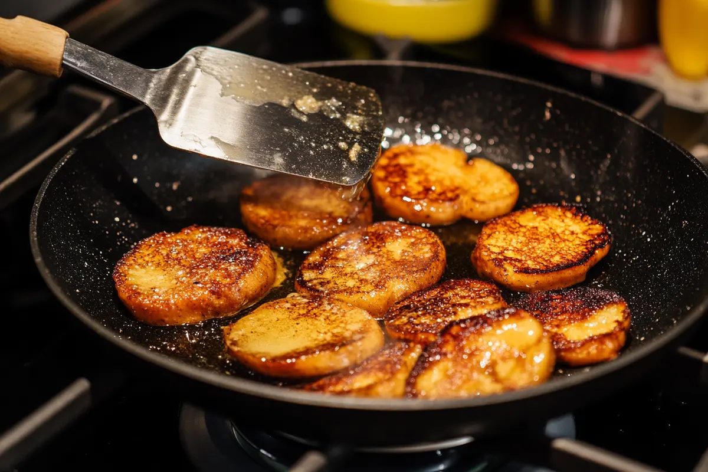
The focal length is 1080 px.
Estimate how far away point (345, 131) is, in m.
0.483
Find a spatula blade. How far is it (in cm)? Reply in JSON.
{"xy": [266, 114], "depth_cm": 47.9}
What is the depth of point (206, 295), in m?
0.447
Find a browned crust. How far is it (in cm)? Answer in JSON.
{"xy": [193, 274], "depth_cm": 46.0}
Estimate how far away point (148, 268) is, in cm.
46.4
